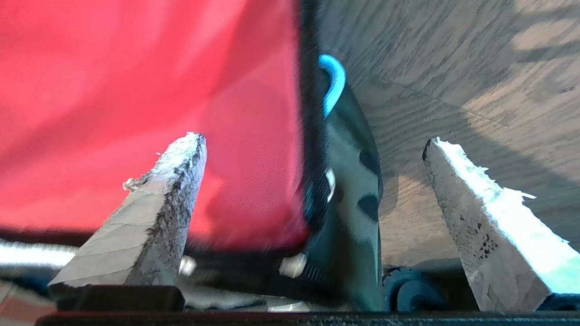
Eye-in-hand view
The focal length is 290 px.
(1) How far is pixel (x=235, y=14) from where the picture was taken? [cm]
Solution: 17.8 centimetres
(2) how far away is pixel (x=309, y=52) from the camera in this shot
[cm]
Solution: 18.7 centimetres
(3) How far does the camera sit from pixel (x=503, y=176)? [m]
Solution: 0.269 metres
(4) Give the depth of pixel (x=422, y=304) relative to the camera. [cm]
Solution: 47.1 centimetres
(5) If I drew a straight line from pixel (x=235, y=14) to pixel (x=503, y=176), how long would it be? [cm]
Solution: 26.9 centimetres
